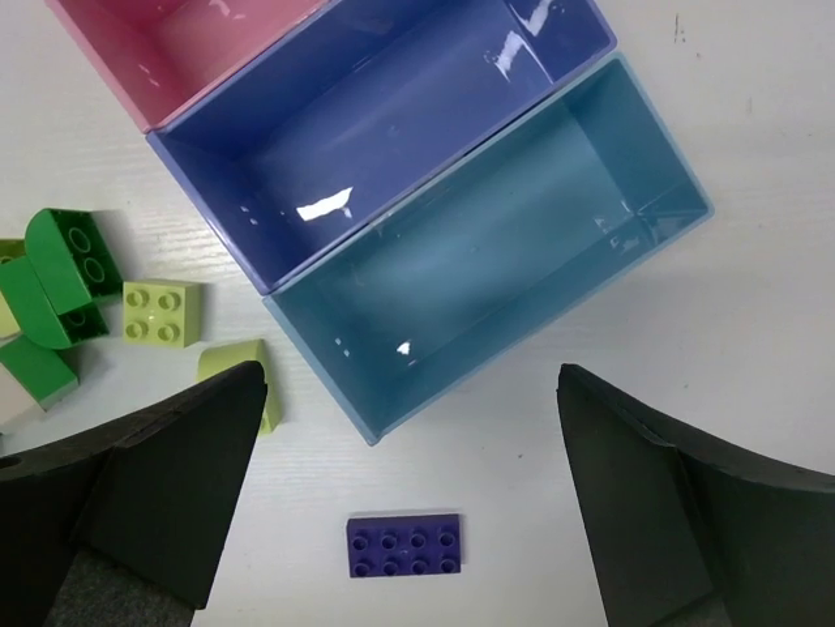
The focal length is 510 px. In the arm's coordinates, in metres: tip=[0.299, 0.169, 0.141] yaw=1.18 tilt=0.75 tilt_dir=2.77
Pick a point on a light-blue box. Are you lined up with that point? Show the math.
Light-blue box: pixel (521, 247)
Spot straight below the gripper: (424, 317)
Gap right in the picture: about 0.052 m
Gap up in the picture: about 0.037 m
Picture right, in the arm's axes = (cos(yaw), sin(yaw)) = (cos(1.18), sin(1.18)) = (0.381, 0.925)
Picture up, in the arm's axes = (-sin(yaw), cos(yaw)) = (-0.925, 0.381)
Move = gap right * picture right + gap up * picture up = 0.052 * (0.381, 0.925) + 0.037 * (-0.925, 0.381) = (-0.014, 0.062) m
Goal = tip + move = (0.299, 0.169) + (-0.014, 0.062) = (0.285, 0.231) m
Length of the move = sqrt((-0.014)^2 + 0.062^2) = 0.064 m
Lined up (within 0.02 m)? 0.064 >= 0.02, so no
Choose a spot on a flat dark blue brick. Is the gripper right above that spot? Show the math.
Flat dark blue brick: pixel (402, 545)
Spot straight below the gripper: (424, 317)
Gap right in the picture: about -0.013 m
Gap up in the picture: about -0.131 m
Picture right, in the arm's axes = (cos(yaw), sin(yaw)) = (cos(1.18), sin(1.18)) = (0.381, 0.925)
Picture up, in the arm's axes = (-sin(yaw), cos(yaw)) = (-0.925, 0.381)
Move = gap right * picture right + gap up * picture up = -0.013 * (0.381, 0.925) + (-0.131) * (-0.925, 0.381) = (0.116, -0.062) m
Goal = tip + move = (0.299, 0.169) + (0.116, -0.062) = (0.415, 0.107) m
Length of the move = sqrt(0.116^2 + (-0.062)^2) = 0.132 m
Lined up (within 0.02 m)? 0.132 >= 0.02, so no
